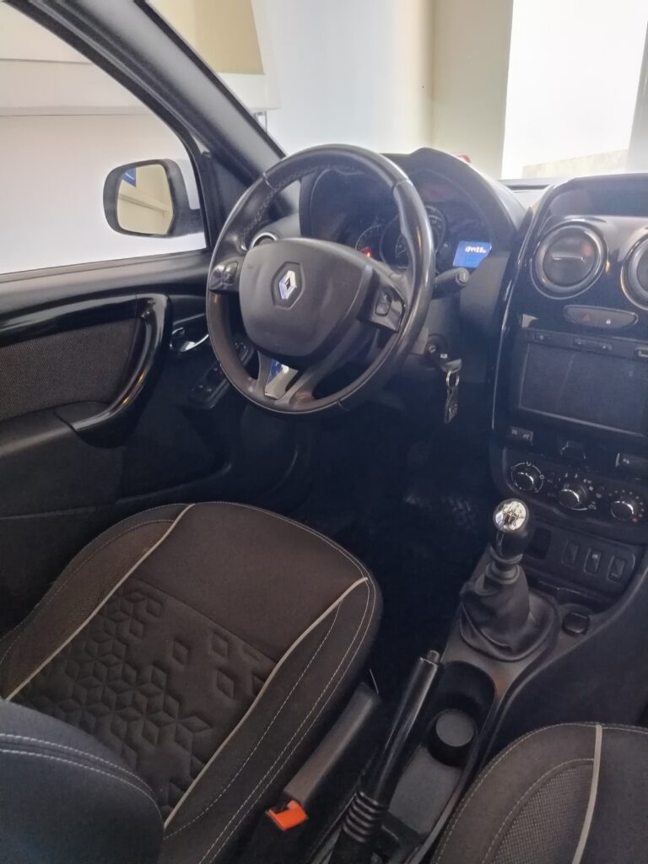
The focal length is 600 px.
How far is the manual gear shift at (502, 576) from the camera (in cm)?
77.7
